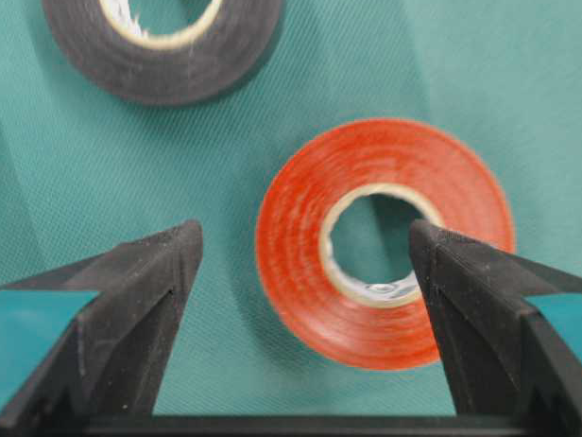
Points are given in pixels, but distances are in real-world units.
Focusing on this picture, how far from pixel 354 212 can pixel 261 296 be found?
4.1cm

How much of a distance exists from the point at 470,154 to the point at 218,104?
0.259 feet

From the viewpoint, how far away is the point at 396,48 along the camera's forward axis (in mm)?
190

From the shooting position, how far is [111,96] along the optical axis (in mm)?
194

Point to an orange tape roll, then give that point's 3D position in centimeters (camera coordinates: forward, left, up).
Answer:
[294,245], at (17.9, -0.1, -0.8)

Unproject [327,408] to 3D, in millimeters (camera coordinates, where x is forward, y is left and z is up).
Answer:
(202, -12, -62)

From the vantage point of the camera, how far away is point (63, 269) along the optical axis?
0.388 ft

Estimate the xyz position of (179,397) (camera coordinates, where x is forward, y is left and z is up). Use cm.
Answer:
(20.3, 3.7, -6.0)

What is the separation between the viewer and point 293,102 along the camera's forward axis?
192 mm

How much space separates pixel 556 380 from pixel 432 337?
90 mm

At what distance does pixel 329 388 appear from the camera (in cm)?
20.1

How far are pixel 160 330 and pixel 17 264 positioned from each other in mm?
87

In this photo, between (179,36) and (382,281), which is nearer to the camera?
(179,36)

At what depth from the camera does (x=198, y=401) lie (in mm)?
203

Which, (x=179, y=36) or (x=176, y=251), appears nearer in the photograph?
(x=176, y=251)

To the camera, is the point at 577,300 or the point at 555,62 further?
the point at 555,62

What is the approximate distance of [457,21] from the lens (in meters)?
0.188

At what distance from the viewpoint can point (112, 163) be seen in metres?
0.196
